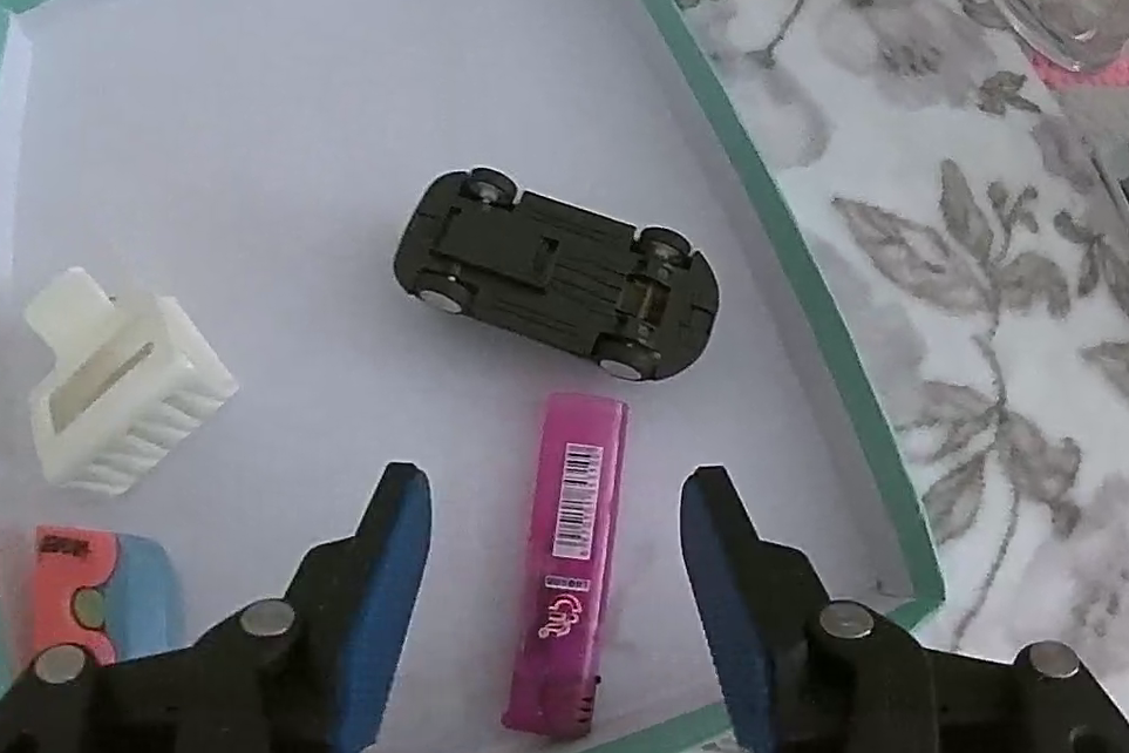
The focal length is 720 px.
Question: To find the upturned black toy car in the image after spotting the white plastic clip, should I look right or left?
(A) left
(B) right
Answer: B

Question: To drag a selection box from the center of the white plastic clip to the center of the barcode in top-origin pixel coordinates, would the y displacement be negative or positive?
(A) negative
(B) positive
Answer: B

Question: Would pushing the barcode to the right, as seen from the camera, move it toward the white plastic clip?
(A) yes
(B) no
Answer: B

Question: If the photo is trimmed a little at a time from the bottom, which of the white plastic clip or the barcode gets cut off first?
(A) the barcode
(B) the white plastic clip
Answer: A

